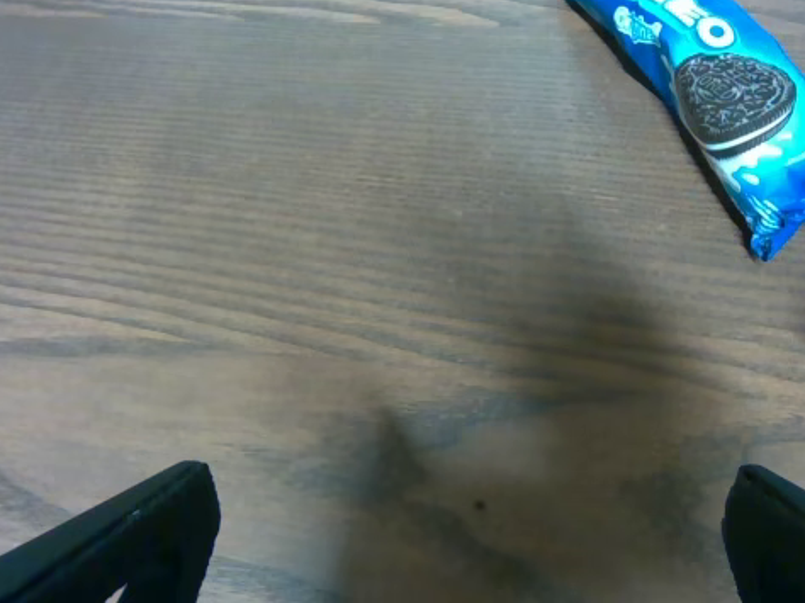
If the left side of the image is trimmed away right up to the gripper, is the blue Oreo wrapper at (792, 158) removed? No
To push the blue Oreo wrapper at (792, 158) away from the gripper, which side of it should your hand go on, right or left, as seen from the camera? Left
